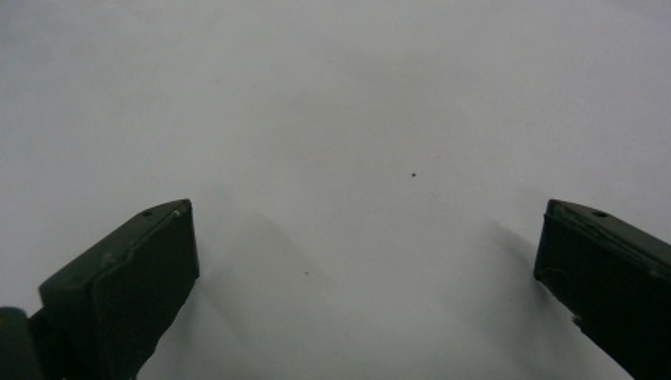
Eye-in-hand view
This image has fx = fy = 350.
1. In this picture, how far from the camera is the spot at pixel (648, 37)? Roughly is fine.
5 inches.
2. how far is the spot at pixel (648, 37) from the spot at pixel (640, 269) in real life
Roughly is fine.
5 inches.
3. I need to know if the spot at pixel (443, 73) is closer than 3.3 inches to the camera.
No.
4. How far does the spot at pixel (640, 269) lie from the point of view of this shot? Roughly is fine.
2 inches.
